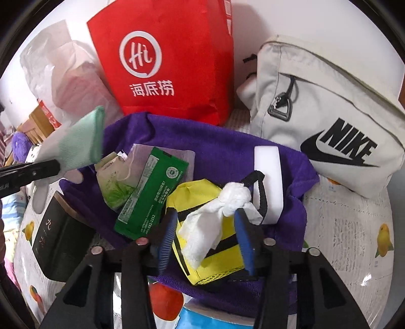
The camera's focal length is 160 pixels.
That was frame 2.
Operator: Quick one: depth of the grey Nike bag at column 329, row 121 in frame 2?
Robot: About 143 mm.
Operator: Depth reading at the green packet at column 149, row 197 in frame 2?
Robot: About 186 mm.
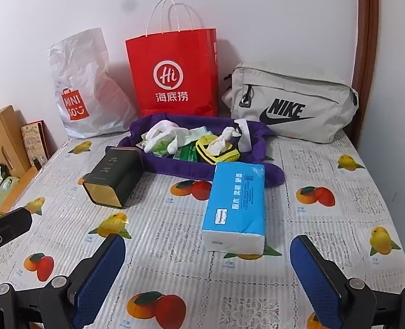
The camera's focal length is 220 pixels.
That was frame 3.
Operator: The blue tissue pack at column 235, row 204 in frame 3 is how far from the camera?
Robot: About 319 mm.
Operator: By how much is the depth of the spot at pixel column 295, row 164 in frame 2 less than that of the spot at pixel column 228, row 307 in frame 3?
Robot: 63 mm.
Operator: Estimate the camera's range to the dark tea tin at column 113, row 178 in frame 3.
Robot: About 384 mm.
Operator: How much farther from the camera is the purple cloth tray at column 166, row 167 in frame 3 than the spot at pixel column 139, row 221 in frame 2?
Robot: 295 mm.
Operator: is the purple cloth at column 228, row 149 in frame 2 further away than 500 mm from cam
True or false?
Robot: False.
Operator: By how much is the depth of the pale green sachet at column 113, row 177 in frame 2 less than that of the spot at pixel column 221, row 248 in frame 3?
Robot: 117 mm.
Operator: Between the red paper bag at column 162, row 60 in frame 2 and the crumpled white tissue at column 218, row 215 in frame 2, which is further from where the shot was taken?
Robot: The red paper bag.
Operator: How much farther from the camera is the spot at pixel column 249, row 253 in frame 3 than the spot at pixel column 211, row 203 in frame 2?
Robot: 161 mm.
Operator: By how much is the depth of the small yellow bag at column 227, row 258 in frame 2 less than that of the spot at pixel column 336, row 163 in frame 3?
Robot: 340 mm.
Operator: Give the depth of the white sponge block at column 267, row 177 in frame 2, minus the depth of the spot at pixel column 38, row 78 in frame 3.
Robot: -550 mm.
